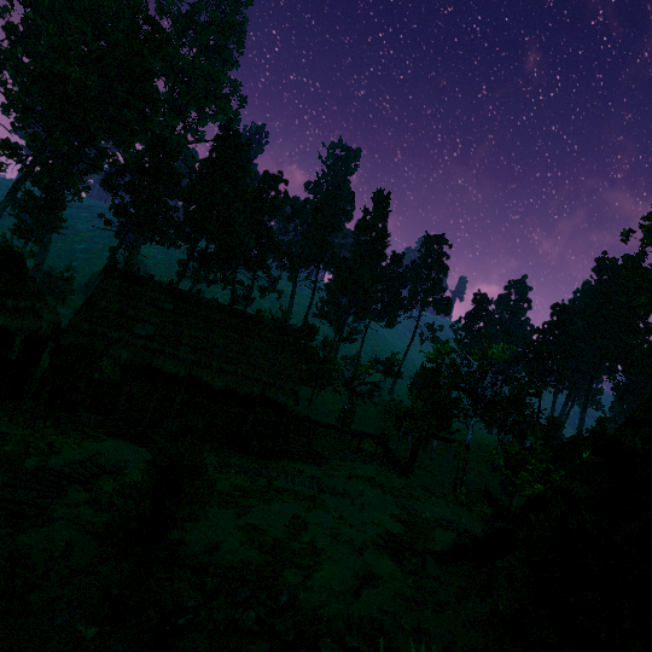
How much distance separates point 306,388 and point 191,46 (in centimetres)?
5863

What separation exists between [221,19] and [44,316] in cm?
7229

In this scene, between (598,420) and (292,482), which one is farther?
(292,482)

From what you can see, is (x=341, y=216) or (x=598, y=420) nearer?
(x=598, y=420)

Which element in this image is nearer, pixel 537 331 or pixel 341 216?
pixel 537 331

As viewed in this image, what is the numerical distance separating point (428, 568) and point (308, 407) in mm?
34554

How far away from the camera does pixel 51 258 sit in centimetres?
7562

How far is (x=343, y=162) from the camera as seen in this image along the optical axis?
70427 mm

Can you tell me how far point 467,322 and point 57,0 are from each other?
76.2m

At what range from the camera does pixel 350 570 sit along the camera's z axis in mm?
11872

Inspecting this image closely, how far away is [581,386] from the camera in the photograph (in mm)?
64756

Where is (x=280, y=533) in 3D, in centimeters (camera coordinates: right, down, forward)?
(-148, 690, 1309)

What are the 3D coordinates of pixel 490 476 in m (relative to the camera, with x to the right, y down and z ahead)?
(19.17, 17.36, 44.38)

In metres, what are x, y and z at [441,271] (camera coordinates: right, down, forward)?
(20.21, -9.65, 66.47)

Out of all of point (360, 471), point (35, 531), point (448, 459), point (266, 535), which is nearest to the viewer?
point (35, 531)

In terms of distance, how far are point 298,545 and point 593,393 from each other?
72.1 meters

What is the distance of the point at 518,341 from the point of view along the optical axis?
68.1m

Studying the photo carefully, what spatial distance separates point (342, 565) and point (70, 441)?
11282mm

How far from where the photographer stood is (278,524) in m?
13.6

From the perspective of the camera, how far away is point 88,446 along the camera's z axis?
50.8 ft

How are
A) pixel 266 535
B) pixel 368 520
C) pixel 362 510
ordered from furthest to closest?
1. pixel 362 510
2. pixel 368 520
3. pixel 266 535

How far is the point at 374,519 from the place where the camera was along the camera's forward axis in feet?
54.3

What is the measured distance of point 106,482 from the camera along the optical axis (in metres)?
13.7
